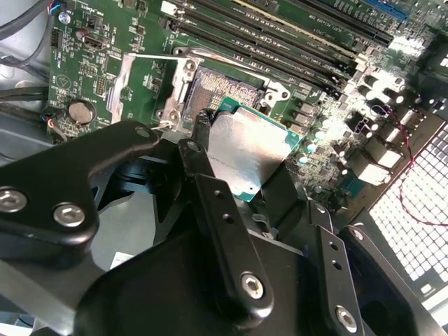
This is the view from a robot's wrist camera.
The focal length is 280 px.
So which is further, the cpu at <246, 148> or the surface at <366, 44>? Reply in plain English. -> I'd go with the surface at <366, 44>.
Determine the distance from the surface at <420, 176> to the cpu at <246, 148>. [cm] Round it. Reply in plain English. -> I'd say 17 cm.
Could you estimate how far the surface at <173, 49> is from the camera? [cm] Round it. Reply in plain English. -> Approximately 22 cm.
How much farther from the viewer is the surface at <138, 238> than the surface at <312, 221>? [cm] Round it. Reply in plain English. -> 10 cm.
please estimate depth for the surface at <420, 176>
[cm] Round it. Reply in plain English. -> Roughly 22 cm from the viewpoint.
